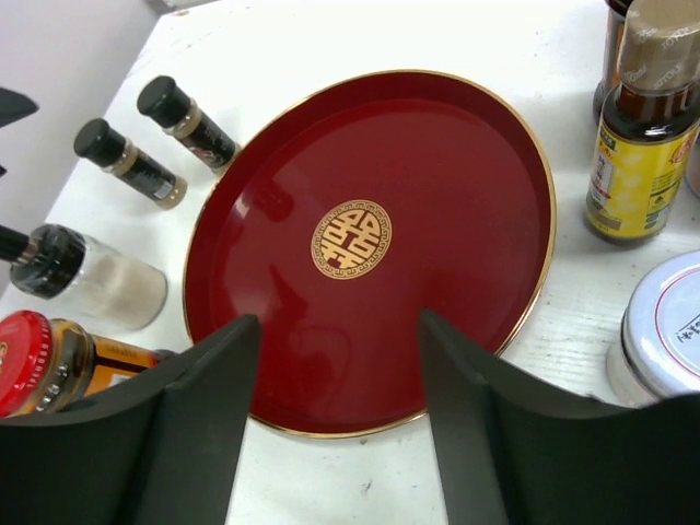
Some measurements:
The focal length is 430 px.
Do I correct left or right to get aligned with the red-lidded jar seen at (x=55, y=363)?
left
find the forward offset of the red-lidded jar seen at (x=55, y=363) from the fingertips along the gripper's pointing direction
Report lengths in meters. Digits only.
0.038
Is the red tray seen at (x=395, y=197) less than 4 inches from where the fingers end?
no
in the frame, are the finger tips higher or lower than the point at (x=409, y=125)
lower
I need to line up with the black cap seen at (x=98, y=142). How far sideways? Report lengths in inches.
8.6 left
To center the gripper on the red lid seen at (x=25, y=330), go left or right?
left
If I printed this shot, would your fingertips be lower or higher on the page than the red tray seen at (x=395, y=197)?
lower
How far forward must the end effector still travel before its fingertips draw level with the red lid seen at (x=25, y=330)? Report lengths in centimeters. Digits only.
5.4
